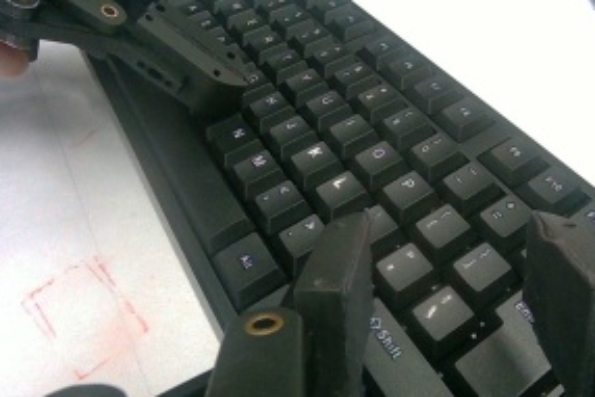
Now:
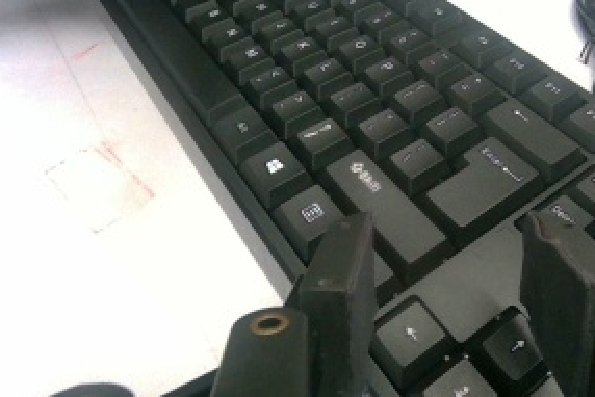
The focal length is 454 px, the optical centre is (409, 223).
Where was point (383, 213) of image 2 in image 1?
[405, 389]
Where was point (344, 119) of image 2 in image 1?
hidden
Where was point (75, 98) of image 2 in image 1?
[70, 199]
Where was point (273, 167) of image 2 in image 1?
hidden
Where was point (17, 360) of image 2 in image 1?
out of view
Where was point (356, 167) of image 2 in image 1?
[374, 322]
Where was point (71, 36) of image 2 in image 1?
[71, 120]
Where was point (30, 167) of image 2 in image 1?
[14, 287]
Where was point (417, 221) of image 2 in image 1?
out of view
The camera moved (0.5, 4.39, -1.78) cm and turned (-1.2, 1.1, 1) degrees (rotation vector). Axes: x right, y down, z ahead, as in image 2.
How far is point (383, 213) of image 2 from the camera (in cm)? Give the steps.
Same point in image 1: (405, 389)
Lens distortion: small
Corrected for the turn = (405, 389) rotated by (1.2, -1.1, -1) degrees = (399, 378)
Shift in y = 378 − 213 = 165 px
Pixels from centre = 378 − 223 = 155 px
Depth = (focal length × move down − pixels from centre × move ahead) / shift = (454 × 4.39 − 155 × (-1.78)) / 165 = (1993.06 − (-275.9)) / 165 = 2268.96 / 165 = 13.8 cm
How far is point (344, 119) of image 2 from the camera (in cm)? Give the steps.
Same point in image 1: hidden, so can't triangulate
Depth ≈ 16.0 cm
